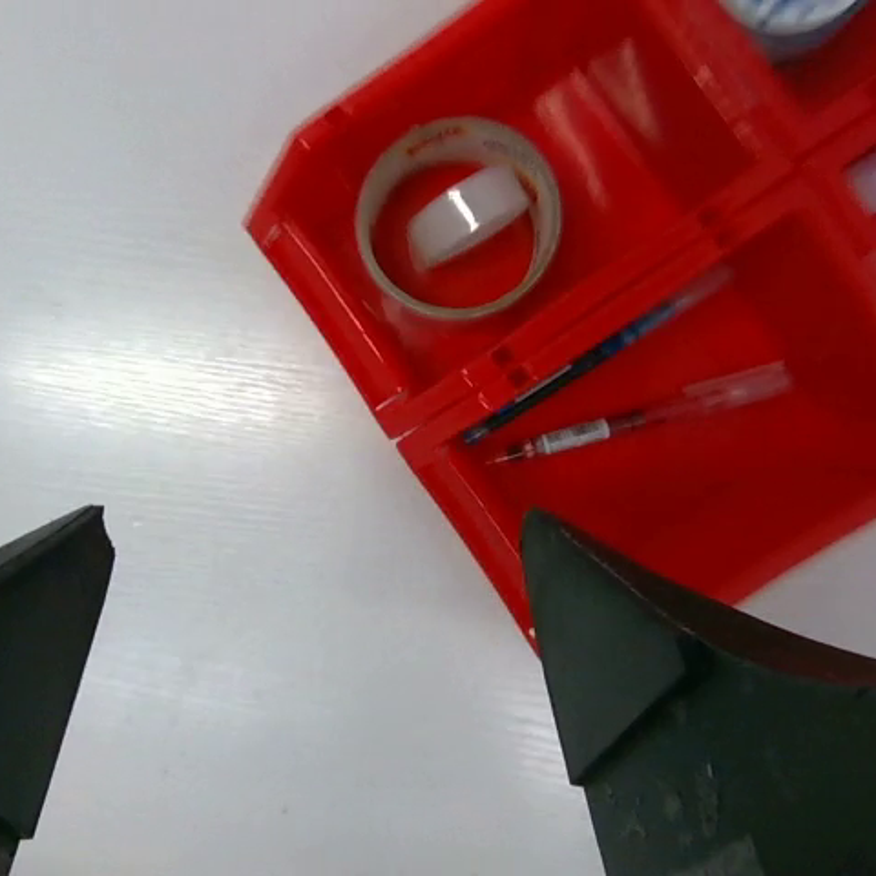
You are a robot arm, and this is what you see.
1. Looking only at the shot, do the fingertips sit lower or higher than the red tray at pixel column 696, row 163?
lower
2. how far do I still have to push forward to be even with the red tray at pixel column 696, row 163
19.1 cm
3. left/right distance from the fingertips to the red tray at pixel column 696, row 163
15.0 cm right
